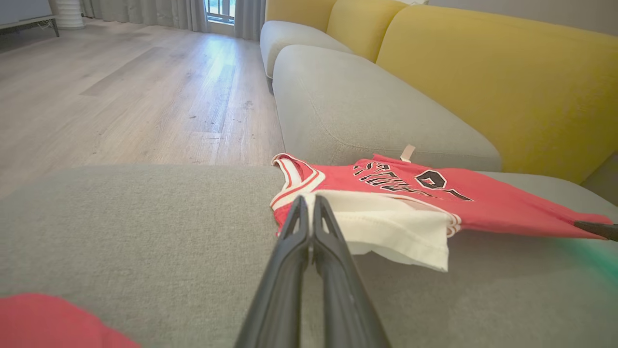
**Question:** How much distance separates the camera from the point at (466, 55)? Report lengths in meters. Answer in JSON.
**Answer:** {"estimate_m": 0.84}

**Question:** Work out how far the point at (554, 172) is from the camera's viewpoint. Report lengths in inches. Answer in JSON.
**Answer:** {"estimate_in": 25}

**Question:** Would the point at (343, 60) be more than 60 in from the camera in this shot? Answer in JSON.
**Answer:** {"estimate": false}

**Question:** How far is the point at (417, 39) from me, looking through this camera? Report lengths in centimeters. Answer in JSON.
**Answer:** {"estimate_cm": 110}

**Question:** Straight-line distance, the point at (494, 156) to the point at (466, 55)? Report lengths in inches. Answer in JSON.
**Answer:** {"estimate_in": 17}

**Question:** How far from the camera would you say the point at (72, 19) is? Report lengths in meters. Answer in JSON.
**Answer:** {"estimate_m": 1.96}

